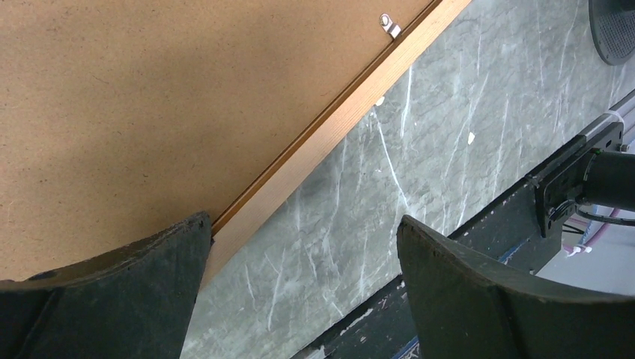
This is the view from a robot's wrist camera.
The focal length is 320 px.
the small metal clip distance from fingertips: 128 mm.
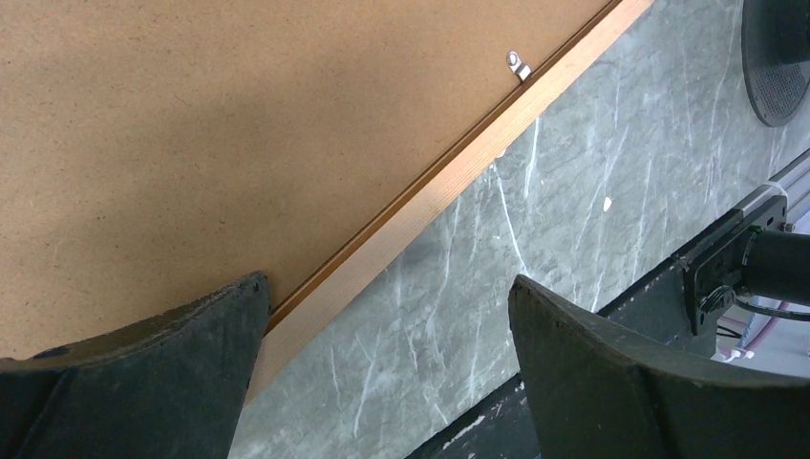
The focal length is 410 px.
the small metal clip distance from fingertips: 131 mm.
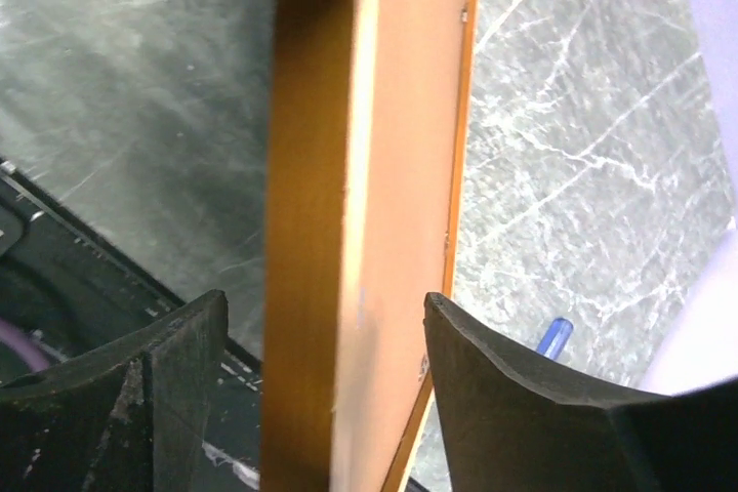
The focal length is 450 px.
the brown backing board at 366,53 distance from fingertips: 80 mm.
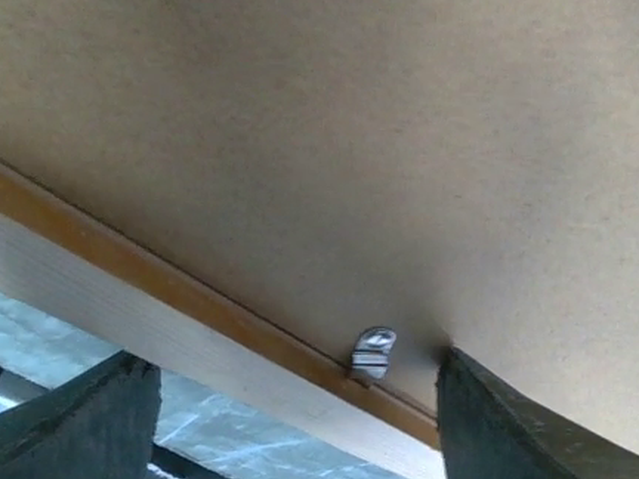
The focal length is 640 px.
the small metal clip distance from fingertips: 21 mm.
